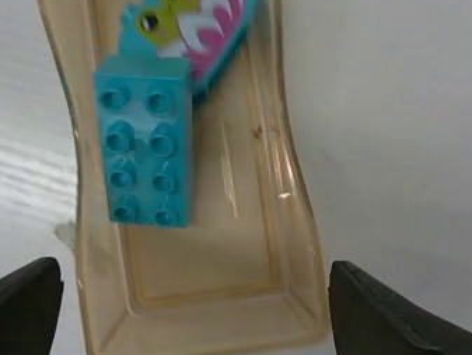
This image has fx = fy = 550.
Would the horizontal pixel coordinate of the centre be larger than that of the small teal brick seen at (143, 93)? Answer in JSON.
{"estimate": "yes"}

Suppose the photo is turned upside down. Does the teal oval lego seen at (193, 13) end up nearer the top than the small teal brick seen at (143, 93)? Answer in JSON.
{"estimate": "no"}

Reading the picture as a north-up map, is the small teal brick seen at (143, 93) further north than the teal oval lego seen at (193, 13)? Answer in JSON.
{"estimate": "no"}

